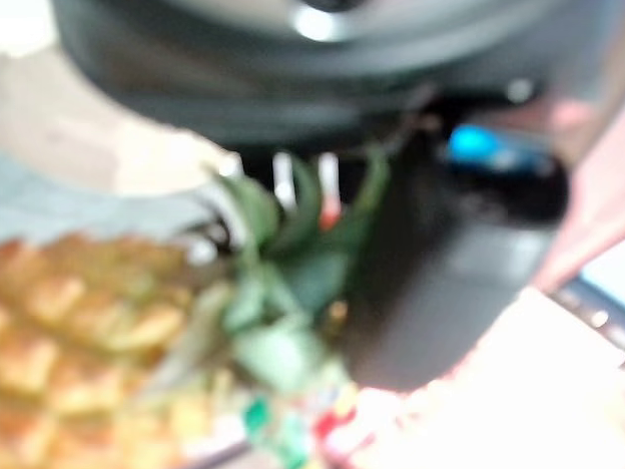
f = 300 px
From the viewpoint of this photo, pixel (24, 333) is 6.4 cm away.
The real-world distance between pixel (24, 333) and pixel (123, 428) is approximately 2.8 cm.
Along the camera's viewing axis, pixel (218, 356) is 7.5 cm out.
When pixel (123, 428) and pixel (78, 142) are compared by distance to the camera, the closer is pixel (123, 428).
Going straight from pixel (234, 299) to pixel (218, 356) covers 1.5 cm.
